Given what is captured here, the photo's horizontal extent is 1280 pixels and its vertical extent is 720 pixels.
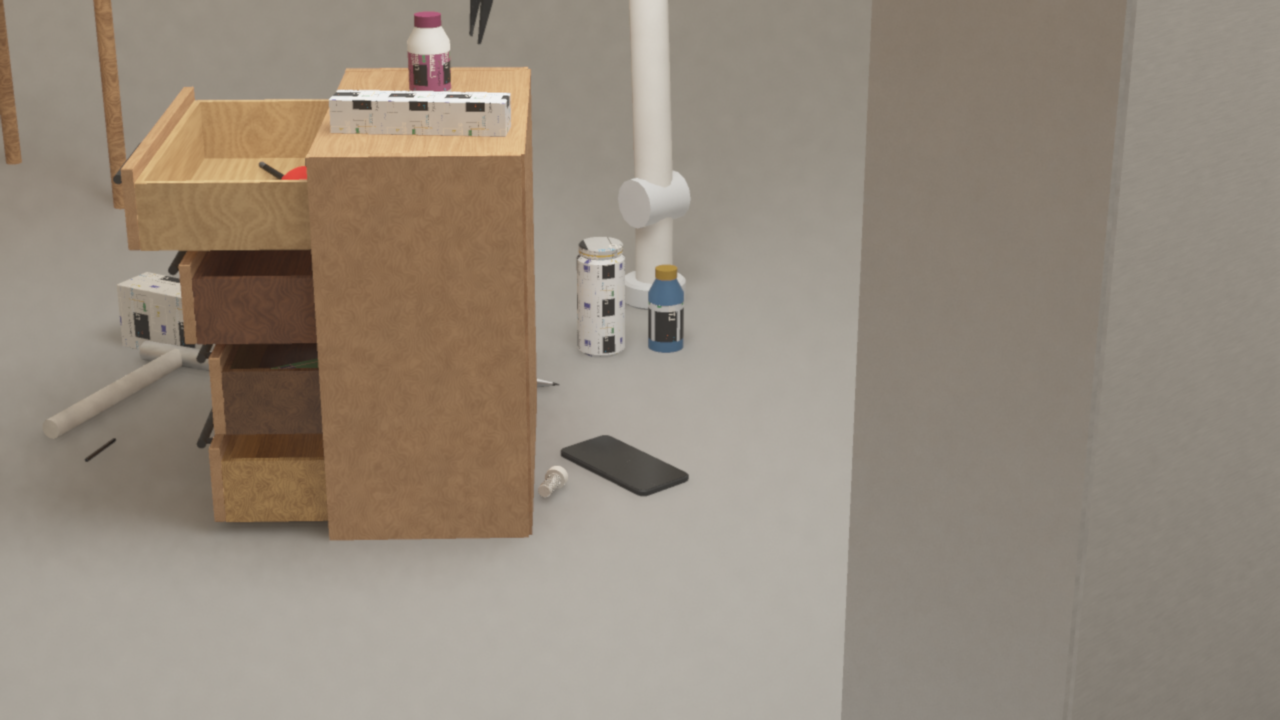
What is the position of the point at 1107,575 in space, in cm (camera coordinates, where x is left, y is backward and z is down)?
(-33.0, -140.0, 15.2)

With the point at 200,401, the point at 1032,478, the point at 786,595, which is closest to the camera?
the point at 1032,478

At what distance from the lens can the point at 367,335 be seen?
81.78 inches

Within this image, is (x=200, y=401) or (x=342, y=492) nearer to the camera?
(x=342, y=492)

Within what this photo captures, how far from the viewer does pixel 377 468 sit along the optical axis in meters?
2.133

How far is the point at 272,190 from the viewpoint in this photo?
6.692 feet

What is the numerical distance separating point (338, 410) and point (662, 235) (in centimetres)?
83.7

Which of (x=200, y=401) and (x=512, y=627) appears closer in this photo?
(x=512, y=627)

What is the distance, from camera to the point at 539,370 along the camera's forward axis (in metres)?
2.633

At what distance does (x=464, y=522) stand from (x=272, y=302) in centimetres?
31.6

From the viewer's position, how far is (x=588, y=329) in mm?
2660

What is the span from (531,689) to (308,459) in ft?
1.420

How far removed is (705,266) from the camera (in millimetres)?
3037

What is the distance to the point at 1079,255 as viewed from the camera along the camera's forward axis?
1.305 metres

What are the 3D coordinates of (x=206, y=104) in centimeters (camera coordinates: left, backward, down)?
(51.5, -235.6, -30.3)

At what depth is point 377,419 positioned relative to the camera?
2112mm

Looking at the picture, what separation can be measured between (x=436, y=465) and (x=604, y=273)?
0.570 m
